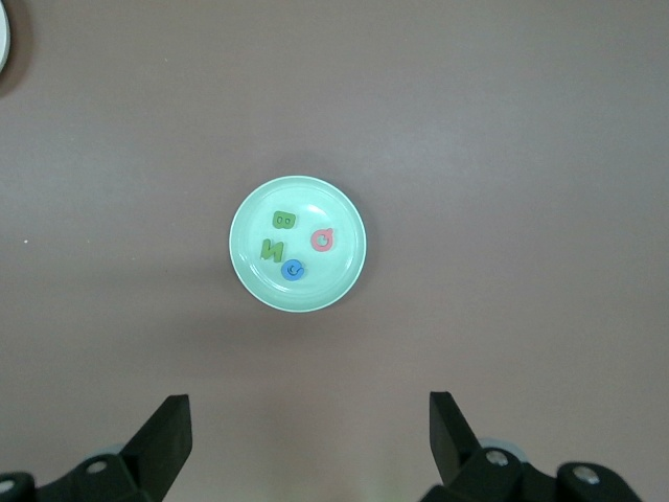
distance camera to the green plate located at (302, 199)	595 millimetres.
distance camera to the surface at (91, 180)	605 millimetres.
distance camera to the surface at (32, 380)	651 millimetres.
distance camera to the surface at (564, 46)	561 millimetres.
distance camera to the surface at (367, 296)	615 millimetres.
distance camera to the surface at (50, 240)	619 millimetres.
